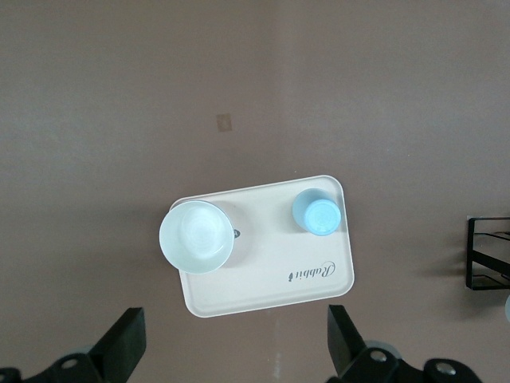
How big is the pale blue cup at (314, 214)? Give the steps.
Actual size ≈ 6.8 cm
Edge pixels: (301, 228), (332, 197)
Size in pixels = √((332 − 301)² + (228 − 197)²) = 44 px
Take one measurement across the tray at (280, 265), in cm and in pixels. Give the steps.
Actual size ≈ 22.1 cm
Edge pixels: (253, 187), (273, 306)
Size in pixels = √((273 − 253)² + (306 − 187)²) = 121 px
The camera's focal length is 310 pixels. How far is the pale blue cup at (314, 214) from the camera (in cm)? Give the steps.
Distance = focal length × actual size ÷ size in pixels = 310 × 6.8 ÷ 44 = 47.9 cm
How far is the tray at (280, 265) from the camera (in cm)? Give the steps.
Distance = focal length × actual size ÷ size in pixels = 310 × 22.1 ÷ 121 = 56.6 cm
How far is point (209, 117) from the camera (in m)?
0.529
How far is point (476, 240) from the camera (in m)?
0.553
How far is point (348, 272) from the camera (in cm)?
55.7
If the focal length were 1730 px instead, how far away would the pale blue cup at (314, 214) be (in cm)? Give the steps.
Distance = focal length × actual size ÷ size in pixels = 1730 × 6.8 ÷ 44 = 267.4 cm
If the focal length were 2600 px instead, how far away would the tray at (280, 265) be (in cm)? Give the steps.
Distance = focal length × actual size ÷ size in pixels = 2600 × 22.1 ÷ 121 = 474.9 cm
